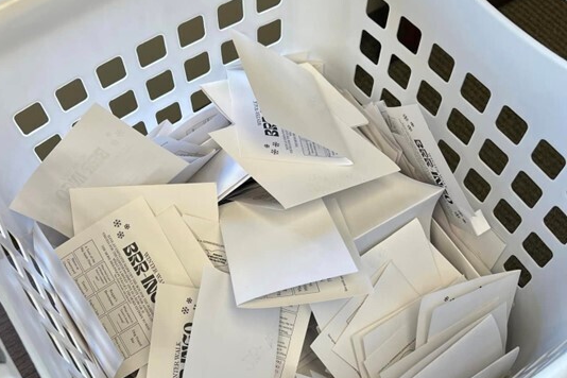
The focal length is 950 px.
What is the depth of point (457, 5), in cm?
48.5
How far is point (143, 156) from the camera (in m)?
0.51
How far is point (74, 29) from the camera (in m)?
0.47
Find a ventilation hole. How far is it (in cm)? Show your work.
Location: (548, 159)
Edges: (537, 144), (557, 173)
Span in the image = √((557 − 537)² + (173 − 144)²) = 35 px
Real span ≈ 2.9 cm
Depth = focal length × real span / span in the image = 950 × 2.9 / 35 = 78.7 cm
